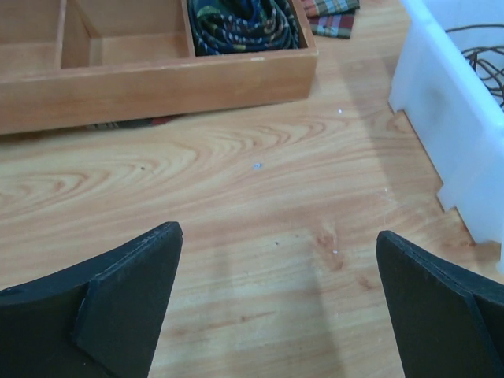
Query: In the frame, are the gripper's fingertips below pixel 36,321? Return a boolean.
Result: false
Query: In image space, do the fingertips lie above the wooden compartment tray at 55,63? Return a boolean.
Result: false
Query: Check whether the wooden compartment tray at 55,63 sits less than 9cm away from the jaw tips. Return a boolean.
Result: false
